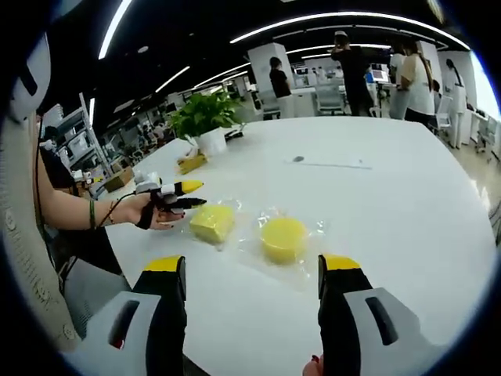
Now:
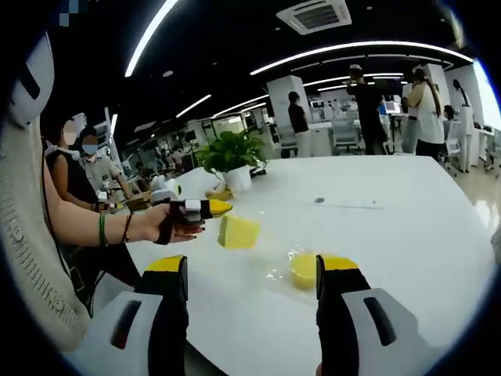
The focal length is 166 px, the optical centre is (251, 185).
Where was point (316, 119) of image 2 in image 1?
[300, 85]
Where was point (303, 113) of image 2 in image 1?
[285, 78]
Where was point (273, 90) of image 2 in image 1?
[254, 58]
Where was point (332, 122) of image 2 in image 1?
[316, 87]
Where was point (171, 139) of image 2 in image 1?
[152, 114]
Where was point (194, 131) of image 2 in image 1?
[174, 103]
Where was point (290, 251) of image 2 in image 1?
[261, 216]
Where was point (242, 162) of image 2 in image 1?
[214, 124]
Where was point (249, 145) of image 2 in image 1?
[222, 106]
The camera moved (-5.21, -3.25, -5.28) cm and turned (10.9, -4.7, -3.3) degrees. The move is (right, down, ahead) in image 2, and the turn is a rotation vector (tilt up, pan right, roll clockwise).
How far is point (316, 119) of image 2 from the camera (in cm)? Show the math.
In image 1: (300, 85)
Lens distortion: too large to triangulate
Depth by eye ~ 509.9 cm
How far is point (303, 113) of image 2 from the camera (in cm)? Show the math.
In image 1: (285, 78)
Lens distortion: too large to triangulate
Depth by eye ~ 276.6 cm
